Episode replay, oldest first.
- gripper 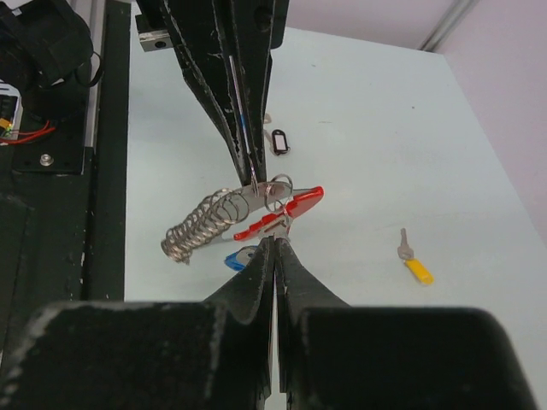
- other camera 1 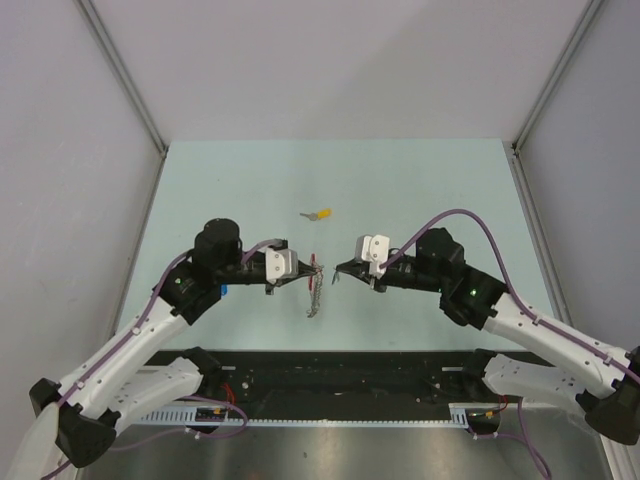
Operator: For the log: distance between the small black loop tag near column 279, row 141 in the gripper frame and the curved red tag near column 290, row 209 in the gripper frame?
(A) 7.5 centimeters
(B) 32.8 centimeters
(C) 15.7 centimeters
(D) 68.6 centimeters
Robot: B
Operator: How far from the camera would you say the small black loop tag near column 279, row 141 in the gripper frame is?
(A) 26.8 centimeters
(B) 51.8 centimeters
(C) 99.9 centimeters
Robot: B
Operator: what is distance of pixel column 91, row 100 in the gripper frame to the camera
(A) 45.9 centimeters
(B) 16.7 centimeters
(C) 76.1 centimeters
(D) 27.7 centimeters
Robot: A
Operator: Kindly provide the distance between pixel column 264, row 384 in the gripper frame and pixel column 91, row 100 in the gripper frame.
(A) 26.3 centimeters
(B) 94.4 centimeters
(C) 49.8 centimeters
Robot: C
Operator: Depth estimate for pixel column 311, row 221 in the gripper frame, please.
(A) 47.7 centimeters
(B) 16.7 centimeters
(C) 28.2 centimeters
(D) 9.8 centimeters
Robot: A
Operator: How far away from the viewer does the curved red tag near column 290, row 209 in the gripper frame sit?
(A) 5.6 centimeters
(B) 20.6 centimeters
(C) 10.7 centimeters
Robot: B
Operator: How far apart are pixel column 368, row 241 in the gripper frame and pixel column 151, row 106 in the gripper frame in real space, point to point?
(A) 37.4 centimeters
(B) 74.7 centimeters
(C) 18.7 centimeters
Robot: A
